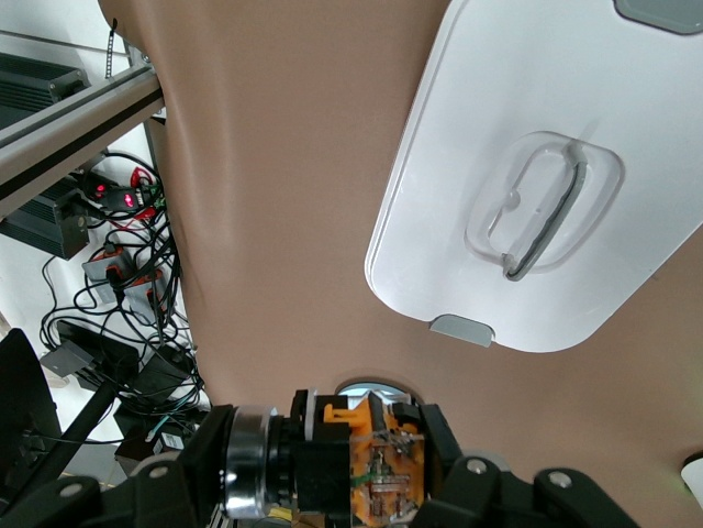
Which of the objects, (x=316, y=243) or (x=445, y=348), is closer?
(x=316, y=243)

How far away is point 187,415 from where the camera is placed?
0.984m

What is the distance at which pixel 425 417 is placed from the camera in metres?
0.141

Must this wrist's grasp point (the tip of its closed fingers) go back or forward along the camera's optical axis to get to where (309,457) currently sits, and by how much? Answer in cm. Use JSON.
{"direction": "back", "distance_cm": 3.5}

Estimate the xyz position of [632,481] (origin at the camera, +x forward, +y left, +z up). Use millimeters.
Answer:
(829, -547, -424)

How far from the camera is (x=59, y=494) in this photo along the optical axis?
0.325ft

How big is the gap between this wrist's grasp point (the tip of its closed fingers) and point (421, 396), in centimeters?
66.5

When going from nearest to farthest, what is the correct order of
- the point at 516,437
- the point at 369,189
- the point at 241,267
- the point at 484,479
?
the point at 484,479 < the point at 369,189 < the point at 241,267 < the point at 516,437

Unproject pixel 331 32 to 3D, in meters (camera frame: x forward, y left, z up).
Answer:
(0.425, 0.023, 0.235)

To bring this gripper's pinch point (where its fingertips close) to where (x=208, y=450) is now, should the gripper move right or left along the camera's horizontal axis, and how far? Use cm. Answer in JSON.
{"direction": "left", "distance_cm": 3.3}

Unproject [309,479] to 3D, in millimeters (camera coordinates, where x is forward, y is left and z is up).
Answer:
(129, 14, -65)

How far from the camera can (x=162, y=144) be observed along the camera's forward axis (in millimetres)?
542

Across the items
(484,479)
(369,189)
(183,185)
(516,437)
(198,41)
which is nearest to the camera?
(484,479)

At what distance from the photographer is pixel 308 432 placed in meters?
0.133

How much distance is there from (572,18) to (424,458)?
10.43 inches

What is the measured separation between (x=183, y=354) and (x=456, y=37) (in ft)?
2.595

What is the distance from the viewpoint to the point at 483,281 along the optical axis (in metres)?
0.395

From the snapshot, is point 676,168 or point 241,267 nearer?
point 676,168

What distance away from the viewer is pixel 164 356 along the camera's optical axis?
2.800 feet

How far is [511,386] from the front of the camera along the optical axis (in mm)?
721

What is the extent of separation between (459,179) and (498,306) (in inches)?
5.54

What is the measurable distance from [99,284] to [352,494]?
71.7 centimetres

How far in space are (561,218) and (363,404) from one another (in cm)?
22.6

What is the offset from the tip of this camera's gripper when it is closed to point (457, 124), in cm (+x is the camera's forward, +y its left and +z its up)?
(14.6, -8.6, 16.2)

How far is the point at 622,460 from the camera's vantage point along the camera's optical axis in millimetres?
792

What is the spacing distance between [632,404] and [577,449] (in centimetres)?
16.6

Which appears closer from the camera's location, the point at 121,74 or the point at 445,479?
the point at 445,479
